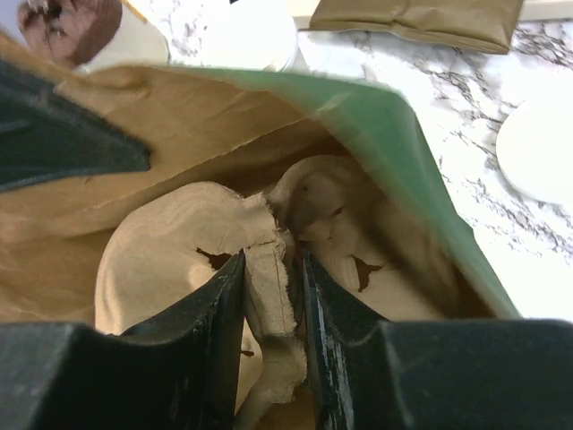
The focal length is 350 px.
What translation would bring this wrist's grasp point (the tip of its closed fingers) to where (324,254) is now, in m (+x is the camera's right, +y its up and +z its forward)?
(0.024, 0.001, 0.029)

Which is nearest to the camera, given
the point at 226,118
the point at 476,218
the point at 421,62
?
the point at 226,118

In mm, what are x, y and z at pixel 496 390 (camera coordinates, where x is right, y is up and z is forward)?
(18, -15, 30)

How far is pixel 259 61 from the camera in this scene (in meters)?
0.29

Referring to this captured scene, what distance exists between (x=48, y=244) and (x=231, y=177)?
0.10m

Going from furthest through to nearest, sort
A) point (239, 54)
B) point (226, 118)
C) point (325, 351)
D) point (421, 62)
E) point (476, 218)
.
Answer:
1. point (421, 62)
2. point (476, 218)
3. point (239, 54)
4. point (226, 118)
5. point (325, 351)

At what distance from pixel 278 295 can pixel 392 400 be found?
8.8 cm

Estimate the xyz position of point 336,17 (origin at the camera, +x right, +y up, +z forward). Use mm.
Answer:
(48, 203, 354)

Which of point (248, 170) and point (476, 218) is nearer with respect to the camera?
point (248, 170)

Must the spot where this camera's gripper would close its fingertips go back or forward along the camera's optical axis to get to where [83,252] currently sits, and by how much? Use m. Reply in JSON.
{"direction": "forward", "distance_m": 0.028}

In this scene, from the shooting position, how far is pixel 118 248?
15.8cm

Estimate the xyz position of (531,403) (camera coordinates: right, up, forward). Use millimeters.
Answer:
(20, -16, 29)

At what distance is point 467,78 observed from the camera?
1.108ft

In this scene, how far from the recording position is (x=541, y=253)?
0.29 meters

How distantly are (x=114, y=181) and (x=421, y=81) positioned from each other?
31.8 centimetres

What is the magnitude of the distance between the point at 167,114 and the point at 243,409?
0.356ft

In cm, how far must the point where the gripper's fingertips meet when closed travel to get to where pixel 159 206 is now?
5.7

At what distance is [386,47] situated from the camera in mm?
373

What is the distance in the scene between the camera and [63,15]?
1.276 ft

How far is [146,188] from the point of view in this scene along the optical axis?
151 millimetres

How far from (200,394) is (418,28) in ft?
1.13

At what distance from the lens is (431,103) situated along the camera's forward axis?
1.140 ft

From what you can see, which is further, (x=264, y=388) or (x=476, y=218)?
(x=476, y=218)

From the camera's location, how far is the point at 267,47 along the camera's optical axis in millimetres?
288

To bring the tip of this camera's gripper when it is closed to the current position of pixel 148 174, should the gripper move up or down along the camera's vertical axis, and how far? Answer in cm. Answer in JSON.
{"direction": "up", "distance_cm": 3.7}

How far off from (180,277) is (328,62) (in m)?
0.33

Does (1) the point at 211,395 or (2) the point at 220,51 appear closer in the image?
(1) the point at 211,395
